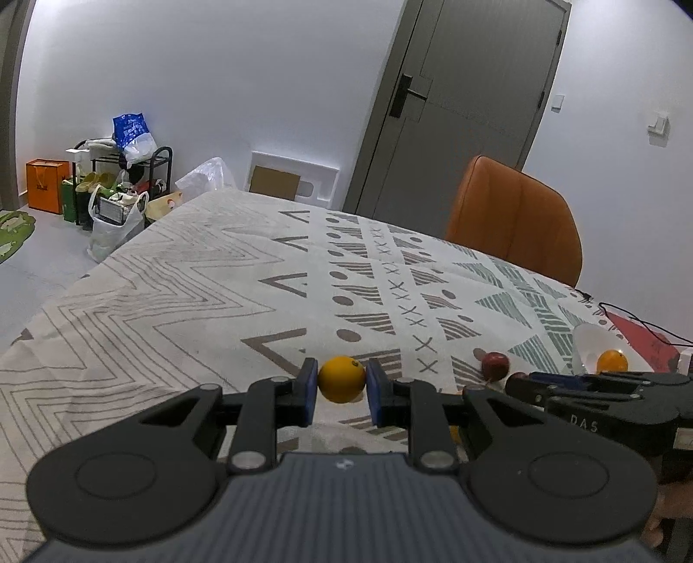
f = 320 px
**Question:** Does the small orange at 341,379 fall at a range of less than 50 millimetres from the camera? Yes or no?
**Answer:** No

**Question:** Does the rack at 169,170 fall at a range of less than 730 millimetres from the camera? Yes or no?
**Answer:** No

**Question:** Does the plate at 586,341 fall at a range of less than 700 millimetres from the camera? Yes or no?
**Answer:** Yes

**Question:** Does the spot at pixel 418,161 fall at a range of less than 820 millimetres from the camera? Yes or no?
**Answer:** No

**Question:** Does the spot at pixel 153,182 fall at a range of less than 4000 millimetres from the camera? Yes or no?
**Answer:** Yes

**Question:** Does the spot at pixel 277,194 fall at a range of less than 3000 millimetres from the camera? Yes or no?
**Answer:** Yes

